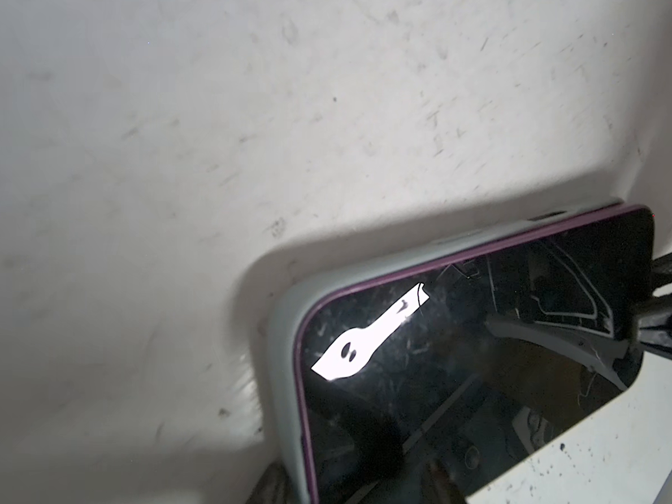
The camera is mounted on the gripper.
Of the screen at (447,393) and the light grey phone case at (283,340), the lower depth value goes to the light grey phone case.
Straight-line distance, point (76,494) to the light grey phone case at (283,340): 5cm.
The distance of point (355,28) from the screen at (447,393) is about 9cm.
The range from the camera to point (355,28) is 8cm.
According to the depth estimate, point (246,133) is 8cm from the camera.
